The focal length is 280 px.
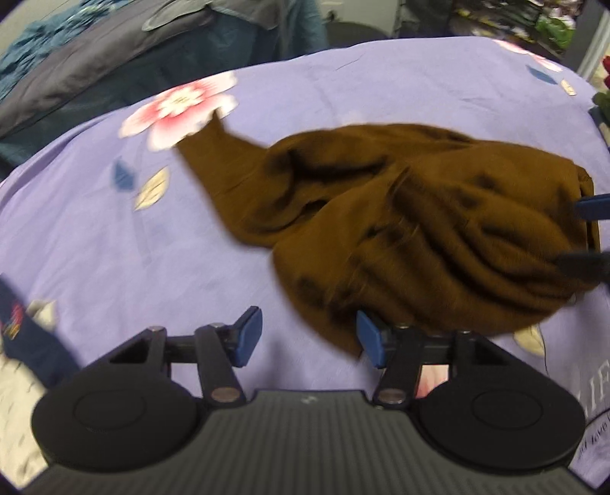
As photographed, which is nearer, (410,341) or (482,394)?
(482,394)

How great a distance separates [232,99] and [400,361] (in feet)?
1.07

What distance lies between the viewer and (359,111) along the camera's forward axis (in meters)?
0.28

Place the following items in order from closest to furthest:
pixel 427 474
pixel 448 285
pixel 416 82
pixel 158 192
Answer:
pixel 427 474
pixel 448 285
pixel 158 192
pixel 416 82

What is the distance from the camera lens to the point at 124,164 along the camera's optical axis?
26.5 centimetres

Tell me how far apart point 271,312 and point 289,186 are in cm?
9.7

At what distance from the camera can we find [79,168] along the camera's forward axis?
266mm

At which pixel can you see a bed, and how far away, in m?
(343,88), 0.296 m

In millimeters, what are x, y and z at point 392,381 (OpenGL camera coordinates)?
(23, -36, -69)

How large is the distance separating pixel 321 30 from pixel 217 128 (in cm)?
63.4

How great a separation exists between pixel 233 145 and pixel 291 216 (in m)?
0.11

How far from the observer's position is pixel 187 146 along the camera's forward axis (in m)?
0.27

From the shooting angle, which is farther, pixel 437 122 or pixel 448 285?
pixel 437 122

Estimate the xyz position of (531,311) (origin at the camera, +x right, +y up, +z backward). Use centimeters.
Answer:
(18.6, -5.1, -17.5)

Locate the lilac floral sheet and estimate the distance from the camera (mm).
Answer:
(114, 248), 227 mm

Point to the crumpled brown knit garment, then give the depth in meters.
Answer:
(400, 228), 0.163 meters

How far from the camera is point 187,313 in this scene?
20.6cm

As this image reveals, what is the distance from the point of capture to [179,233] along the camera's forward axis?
233 mm

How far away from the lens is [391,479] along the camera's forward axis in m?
0.04

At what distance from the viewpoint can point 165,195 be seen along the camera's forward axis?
249mm
